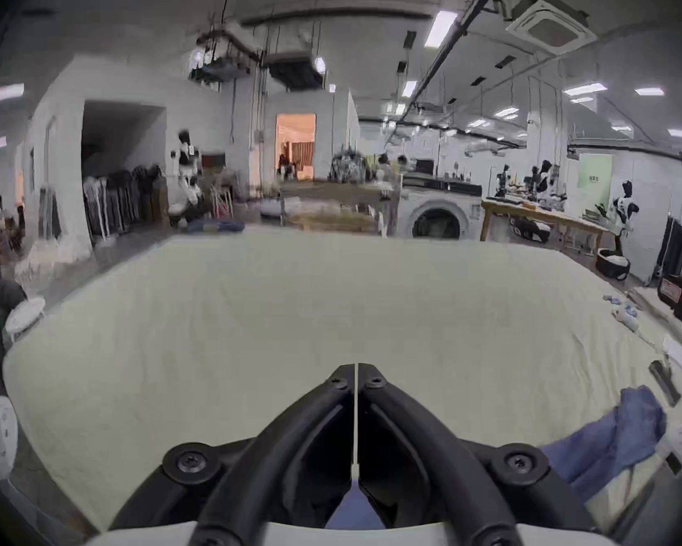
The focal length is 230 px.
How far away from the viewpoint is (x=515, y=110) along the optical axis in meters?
4.738

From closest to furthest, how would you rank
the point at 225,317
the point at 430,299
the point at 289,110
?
the point at 225,317, the point at 430,299, the point at 289,110

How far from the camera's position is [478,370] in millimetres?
341

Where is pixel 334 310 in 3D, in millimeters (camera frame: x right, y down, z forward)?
(-13, 81, 495)

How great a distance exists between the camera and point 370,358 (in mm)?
378

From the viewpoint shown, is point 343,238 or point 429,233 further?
point 429,233

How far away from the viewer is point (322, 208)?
200.9 cm

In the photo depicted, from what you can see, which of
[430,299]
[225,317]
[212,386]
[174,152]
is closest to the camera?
[212,386]

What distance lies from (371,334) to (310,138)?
6640mm

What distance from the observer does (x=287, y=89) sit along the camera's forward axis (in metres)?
5.056

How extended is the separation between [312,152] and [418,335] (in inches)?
258.12

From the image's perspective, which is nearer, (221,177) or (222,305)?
(222,305)

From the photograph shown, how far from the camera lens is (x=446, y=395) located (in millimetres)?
305

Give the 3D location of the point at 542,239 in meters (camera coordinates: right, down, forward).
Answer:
(3.698, -0.574, 3.245)

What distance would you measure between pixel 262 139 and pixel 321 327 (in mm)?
6699

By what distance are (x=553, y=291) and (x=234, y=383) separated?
909 millimetres

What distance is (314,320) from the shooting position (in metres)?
0.458

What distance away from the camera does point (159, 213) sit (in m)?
3.553

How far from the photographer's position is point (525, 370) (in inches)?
12.72

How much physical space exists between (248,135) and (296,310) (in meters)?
6.124

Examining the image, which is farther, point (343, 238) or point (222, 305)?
point (343, 238)

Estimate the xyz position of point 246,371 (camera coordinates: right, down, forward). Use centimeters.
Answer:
(-14.5, 15.2, 32.5)

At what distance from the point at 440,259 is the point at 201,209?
3.595 m
